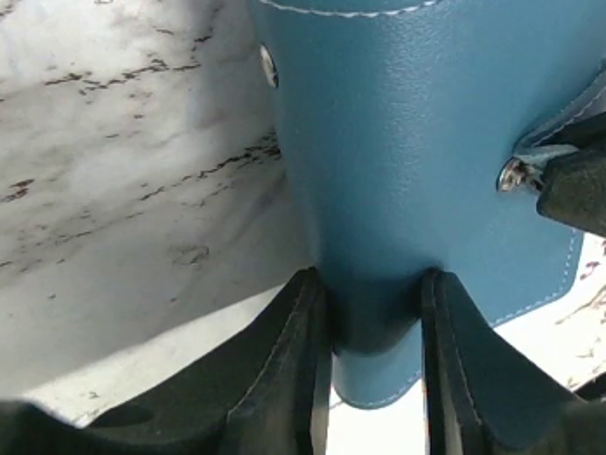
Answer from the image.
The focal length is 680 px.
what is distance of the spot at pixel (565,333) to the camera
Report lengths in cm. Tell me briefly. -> I'd say 25.6 cm.
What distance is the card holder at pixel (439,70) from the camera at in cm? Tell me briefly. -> Roughly 9.9 cm from the viewpoint.
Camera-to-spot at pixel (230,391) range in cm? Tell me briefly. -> 8.4 cm, roughly.
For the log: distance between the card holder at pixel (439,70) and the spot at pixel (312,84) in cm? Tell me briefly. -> It comes to 1.9 cm.
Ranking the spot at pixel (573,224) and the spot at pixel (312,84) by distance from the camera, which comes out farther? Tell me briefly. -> The spot at pixel (573,224) is farther.
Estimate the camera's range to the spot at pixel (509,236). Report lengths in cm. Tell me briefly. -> I'd estimate 14.5 cm.
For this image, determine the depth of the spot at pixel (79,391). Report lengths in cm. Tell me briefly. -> Looks like 14.7 cm.
